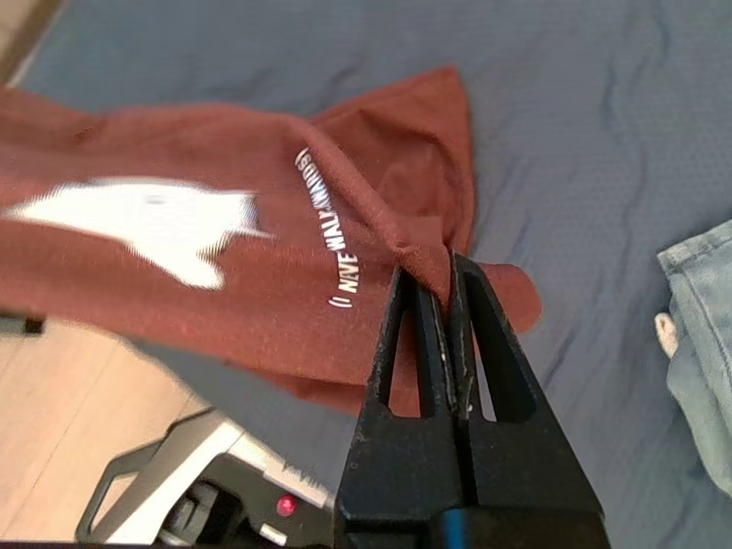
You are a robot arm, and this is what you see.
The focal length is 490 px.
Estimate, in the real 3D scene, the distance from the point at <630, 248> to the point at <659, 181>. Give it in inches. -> 2.2
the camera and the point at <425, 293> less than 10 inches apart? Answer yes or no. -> Yes.
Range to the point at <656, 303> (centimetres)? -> 33.2
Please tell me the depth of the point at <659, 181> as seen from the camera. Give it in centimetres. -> 34.5
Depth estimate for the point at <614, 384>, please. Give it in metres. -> 0.328
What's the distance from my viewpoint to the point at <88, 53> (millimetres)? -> 463
